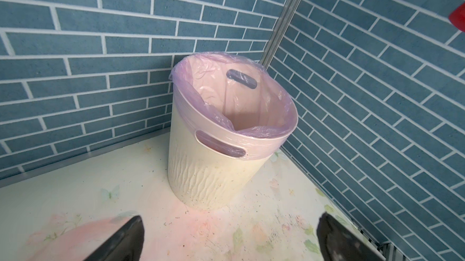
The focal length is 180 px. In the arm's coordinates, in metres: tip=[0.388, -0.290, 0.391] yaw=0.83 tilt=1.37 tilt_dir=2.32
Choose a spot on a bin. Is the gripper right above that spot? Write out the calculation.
Bin: pixel (235, 114)
Spot straight below the gripper: below the image
Gap right in the image ≈ 0.088 m
Gap up in the image ≈ 0.354 m
Image right, in the arm's axes = (cos(yaw), sin(yaw)) = (cos(0.83), sin(0.83)) = (0.675, 0.738)
Image up, in the arm's axes = (-sin(yaw), cos(yaw)) = (-0.738, 0.675)
Move = gap right × image right + gap up × image up = 0.088 × (0.675, 0.738) + 0.354 × (-0.738, 0.675) = (-0.202, 0.304) m
New position = tip + move = (0.388, -0.290) + (-0.202, 0.304) = (0.186, 0.014) m
Distance to move = √((-0.202)² + 0.304²) = 0.365 m
Lined up (within 0.02 m)? 0.365 ≥ 0.02, so no
